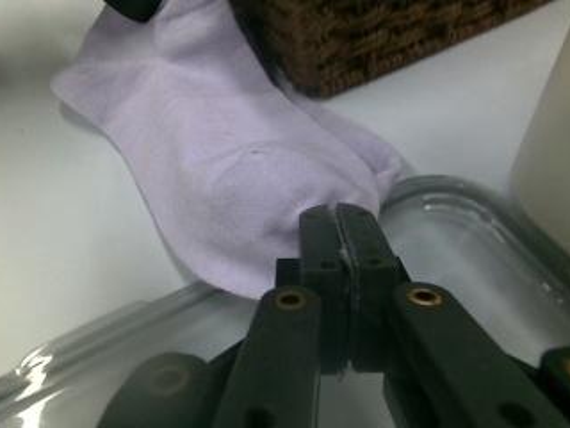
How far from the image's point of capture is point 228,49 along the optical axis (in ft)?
0.561

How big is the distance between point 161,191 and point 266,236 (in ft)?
0.203

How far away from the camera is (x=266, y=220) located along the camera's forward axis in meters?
0.101

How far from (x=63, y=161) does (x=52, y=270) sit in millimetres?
59

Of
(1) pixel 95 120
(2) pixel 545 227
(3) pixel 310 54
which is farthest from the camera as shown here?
(1) pixel 95 120

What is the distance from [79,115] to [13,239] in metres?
0.073

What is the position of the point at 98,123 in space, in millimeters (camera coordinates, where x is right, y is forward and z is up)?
(-89, 188, 43)

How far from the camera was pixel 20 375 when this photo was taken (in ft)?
0.409

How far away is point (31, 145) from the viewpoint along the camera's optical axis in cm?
19.1

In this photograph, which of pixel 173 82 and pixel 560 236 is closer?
pixel 560 236

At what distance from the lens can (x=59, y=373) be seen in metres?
0.124

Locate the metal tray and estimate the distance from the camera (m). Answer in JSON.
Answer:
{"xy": [474, 259], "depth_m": 0.127}

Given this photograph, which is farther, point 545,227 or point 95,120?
point 95,120

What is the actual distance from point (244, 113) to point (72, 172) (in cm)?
8.6

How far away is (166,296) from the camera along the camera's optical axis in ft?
0.437

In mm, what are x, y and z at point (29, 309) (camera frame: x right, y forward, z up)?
(-91, 140, -34)

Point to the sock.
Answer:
[225,152]

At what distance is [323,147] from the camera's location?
125 millimetres

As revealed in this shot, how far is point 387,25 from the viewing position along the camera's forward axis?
0.165 metres
